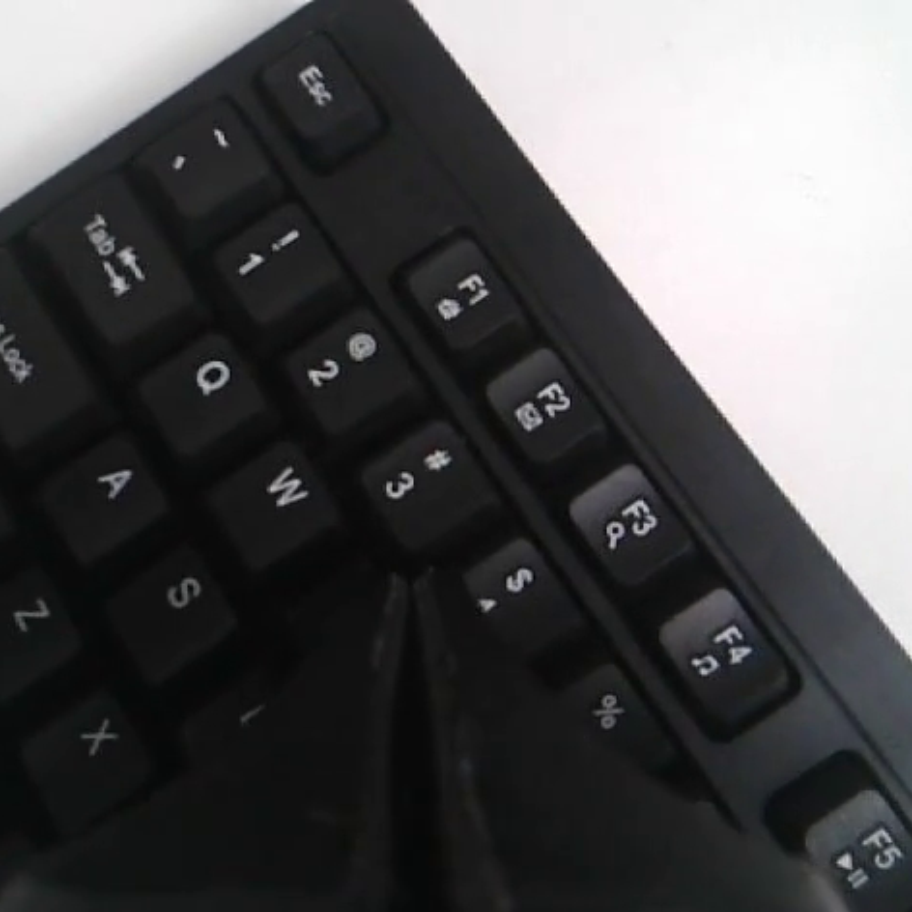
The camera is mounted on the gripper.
the keyboard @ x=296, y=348 horizontal side vs hand	left
approach-axis distance from fingertips to the keyboard (centimetres)	3
